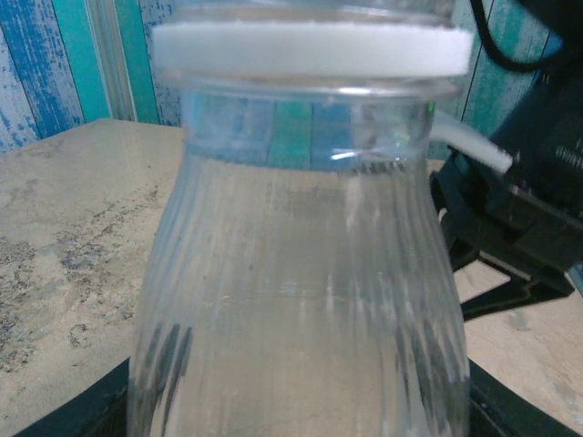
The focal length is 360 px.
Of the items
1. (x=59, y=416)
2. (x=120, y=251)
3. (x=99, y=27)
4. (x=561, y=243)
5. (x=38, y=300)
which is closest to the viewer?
(x=59, y=416)

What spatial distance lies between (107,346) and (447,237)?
217 millimetres

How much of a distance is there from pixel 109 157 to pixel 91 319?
1.070 ft

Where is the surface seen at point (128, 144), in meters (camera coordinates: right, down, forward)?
(-0.258, -0.117, 0.555)

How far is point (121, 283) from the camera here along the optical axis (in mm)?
282

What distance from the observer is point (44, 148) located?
52.9 cm

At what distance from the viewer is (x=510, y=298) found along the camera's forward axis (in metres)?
0.18

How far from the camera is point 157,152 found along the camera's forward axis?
1.745 ft

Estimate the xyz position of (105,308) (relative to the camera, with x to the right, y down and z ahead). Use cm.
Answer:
(-13.8, 6.5, 25.9)

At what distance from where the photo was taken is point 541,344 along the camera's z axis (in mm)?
243

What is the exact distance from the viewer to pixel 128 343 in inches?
9.15

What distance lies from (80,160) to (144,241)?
248mm

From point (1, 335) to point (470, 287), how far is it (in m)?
0.35

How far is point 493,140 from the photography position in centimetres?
18.3

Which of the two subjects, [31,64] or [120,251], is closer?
[120,251]

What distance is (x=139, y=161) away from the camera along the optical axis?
1.634ft

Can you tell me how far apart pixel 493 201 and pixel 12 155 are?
0.60 metres

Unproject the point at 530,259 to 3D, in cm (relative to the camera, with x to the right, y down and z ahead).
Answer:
(10.6, 1.8, 15.6)

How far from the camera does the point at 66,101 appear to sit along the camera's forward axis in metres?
0.61

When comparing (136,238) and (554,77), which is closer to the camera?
(554,77)

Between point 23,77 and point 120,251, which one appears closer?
point 120,251

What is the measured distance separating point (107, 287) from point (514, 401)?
286 mm

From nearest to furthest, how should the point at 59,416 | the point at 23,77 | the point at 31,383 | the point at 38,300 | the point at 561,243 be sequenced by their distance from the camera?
the point at 59,416
the point at 561,243
the point at 31,383
the point at 38,300
the point at 23,77
